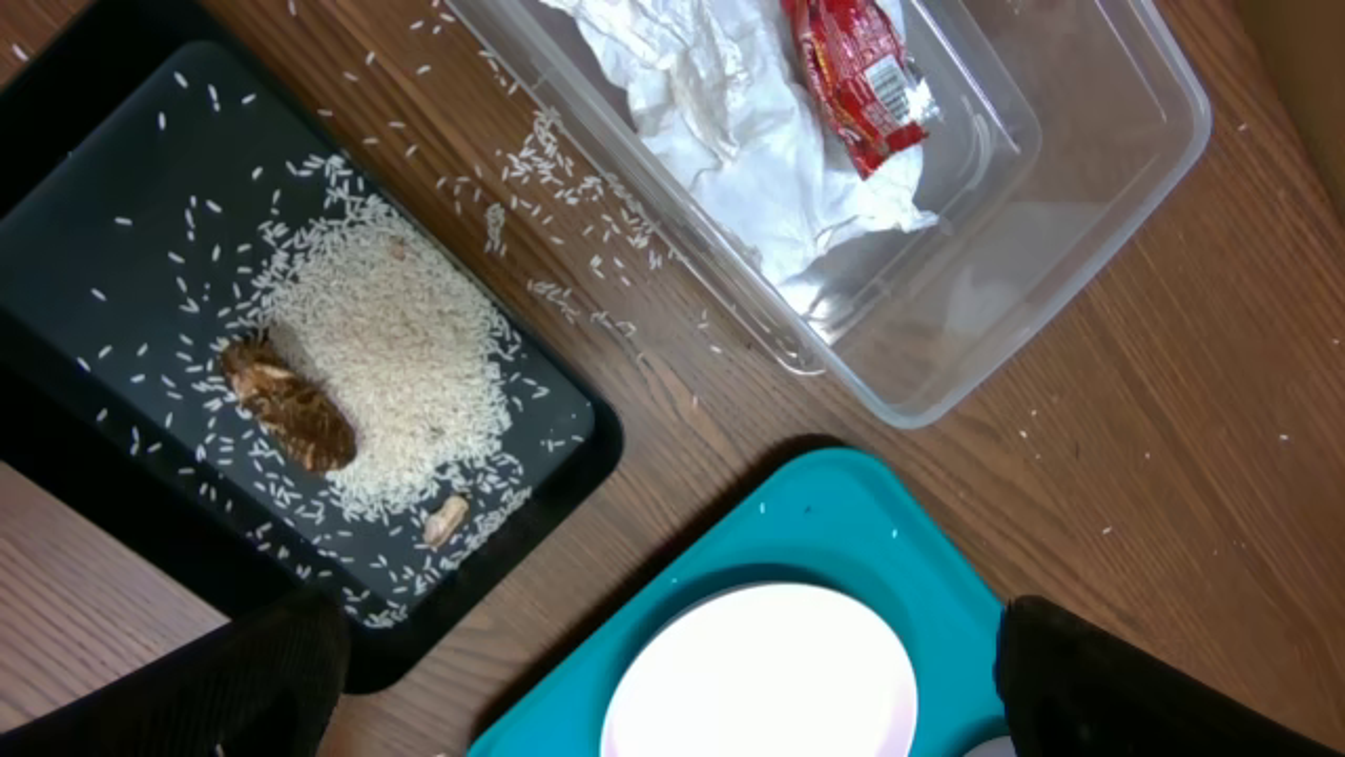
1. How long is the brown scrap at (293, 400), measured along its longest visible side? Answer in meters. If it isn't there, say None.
Approximately 0.074 meters.
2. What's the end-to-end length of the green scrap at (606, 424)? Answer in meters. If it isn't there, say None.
None
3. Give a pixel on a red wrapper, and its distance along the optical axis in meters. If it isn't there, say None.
(860, 78), 0.321 meters
